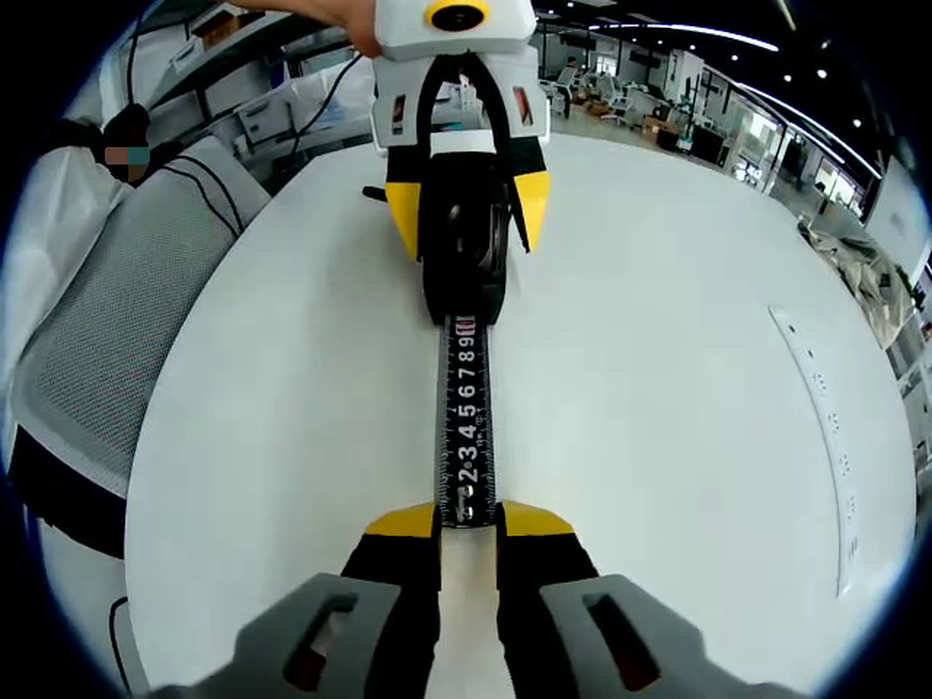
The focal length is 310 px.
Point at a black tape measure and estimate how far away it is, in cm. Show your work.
Position in the image: (463, 411)
Opposite edges: (439, 421), (491, 421)
Size in pixels = 491 − 439 = 52 px
Physical size ≈ 2.3 cm
Distance = focal length × physical size / size in pixels = 310 × 2.3 / 52 = 13.7 cm
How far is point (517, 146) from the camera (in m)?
0.137
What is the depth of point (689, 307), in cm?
18.7
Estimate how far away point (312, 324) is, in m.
0.187
